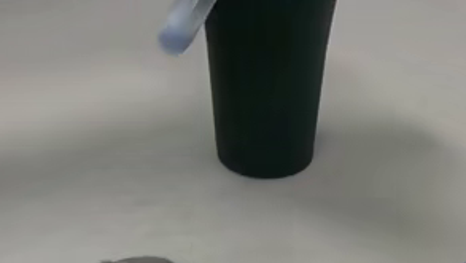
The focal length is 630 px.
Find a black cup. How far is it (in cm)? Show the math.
Pixel: (274, 144)
Edge pixels: (208, 52), (323, 72)
Apparent size = √((323 - 208)² + (72 - 52)²) = 117 px
Actual size ≈ 6.2 cm
Depth = focal length × actual size / apparent size = 630 × 6.2 / 117 = 33.4 cm
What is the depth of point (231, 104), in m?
0.335
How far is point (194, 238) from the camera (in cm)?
30.3
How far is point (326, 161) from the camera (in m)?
0.373
